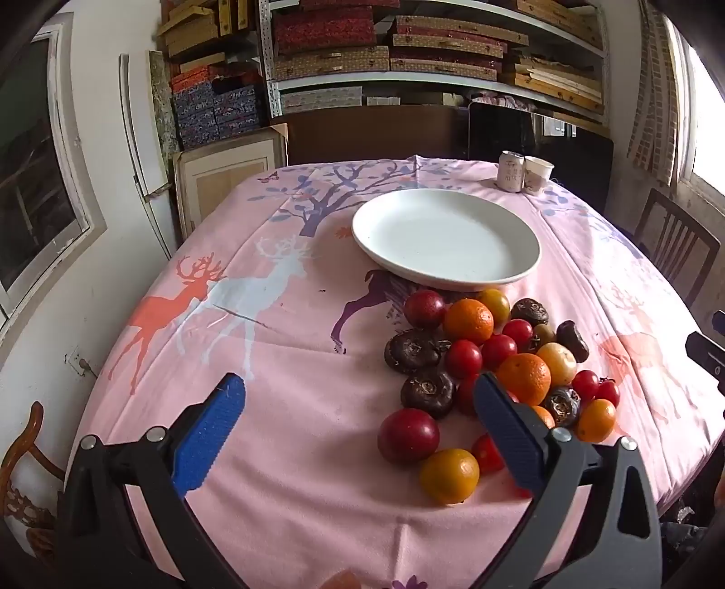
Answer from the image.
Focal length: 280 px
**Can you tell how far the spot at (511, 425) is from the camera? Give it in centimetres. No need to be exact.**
About 7 centimetres.

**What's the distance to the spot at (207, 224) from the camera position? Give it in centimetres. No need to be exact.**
About 47 centimetres.

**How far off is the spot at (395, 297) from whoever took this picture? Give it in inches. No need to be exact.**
About 12 inches.

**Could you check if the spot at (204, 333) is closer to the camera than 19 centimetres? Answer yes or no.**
No.

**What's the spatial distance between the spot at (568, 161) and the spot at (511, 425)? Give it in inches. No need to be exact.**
About 63 inches.

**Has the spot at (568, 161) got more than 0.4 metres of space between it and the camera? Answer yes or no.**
Yes.

